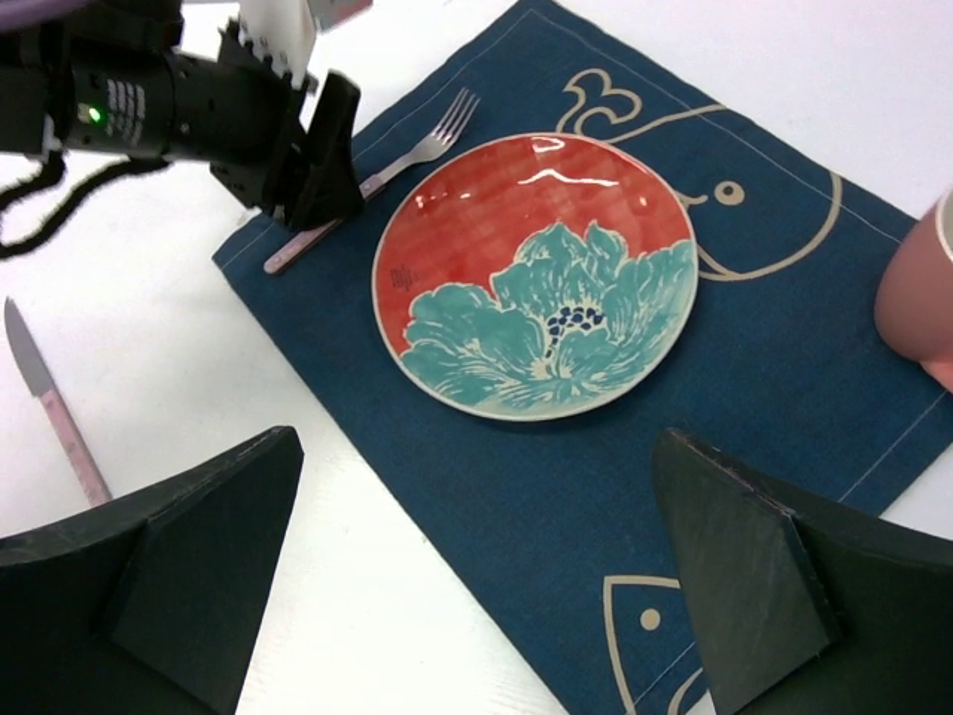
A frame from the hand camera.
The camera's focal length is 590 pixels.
Q: Which way should the gripper drift, left or right, to bump into the pink cup?
A: right
Q: In photo terms, if a rope tied to the dark blue placemat near (779, 373) is pulled leftwards, does the dark blue placemat near (779, 373) move away from the centre or toward the centre?
A: toward the centre
